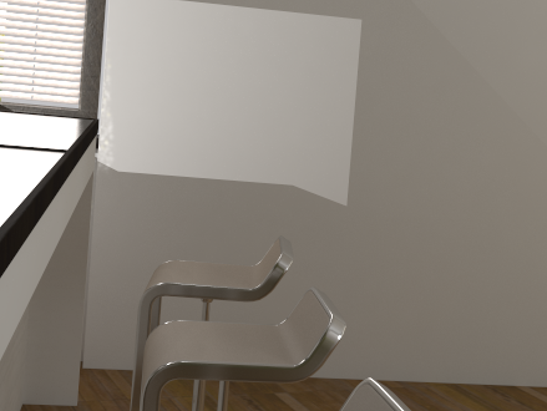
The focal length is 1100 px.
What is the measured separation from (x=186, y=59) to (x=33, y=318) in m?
1.29

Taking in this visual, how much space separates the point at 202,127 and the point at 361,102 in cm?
72

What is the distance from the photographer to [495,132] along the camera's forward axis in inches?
199

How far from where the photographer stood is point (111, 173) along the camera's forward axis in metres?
4.89

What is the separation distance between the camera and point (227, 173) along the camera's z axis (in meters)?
4.95

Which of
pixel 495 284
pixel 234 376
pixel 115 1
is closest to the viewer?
pixel 234 376

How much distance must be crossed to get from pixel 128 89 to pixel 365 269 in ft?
4.36

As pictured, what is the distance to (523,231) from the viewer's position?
16.8 feet

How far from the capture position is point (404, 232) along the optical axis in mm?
5068

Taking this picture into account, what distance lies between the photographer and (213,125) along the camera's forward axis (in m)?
4.91

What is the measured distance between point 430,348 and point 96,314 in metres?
1.53

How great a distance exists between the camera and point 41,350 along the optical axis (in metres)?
4.42

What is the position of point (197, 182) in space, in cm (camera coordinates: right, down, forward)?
(-33, -10, 494)

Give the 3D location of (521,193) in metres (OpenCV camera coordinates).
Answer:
(1.16, -0.06, 5.11)

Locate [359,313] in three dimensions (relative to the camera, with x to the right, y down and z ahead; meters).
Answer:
(0.40, 0.50, 5.10)

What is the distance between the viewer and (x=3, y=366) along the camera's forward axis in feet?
11.9

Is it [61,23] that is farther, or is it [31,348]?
[61,23]

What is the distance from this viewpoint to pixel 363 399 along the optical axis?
1981mm

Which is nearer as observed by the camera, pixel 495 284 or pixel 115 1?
pixel 115 1

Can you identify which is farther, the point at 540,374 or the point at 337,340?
the point at 540,374

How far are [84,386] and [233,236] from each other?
2.98 ft

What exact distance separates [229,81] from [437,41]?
0.96 meters

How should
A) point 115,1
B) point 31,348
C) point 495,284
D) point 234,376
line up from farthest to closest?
point 495,284 → point 115,1 → point 31,348 → point 234,376
